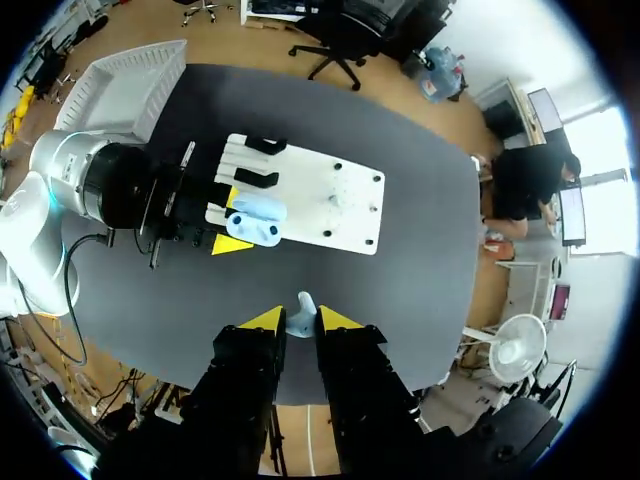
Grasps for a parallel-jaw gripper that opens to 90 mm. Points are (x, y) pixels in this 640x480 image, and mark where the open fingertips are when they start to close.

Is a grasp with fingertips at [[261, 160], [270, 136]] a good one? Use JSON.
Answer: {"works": true}

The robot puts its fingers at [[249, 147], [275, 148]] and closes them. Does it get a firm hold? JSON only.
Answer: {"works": false, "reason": "too_narrow"}

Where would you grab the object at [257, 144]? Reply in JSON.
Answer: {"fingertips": [[261, 159], [268, 137]]}

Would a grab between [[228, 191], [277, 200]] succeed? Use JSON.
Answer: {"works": false, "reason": "misses"}

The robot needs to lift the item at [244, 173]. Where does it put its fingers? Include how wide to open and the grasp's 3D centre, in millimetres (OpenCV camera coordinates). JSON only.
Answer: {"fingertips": [[253, 194], [259, 168]], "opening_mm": 43, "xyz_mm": [-82, -82, 320]}

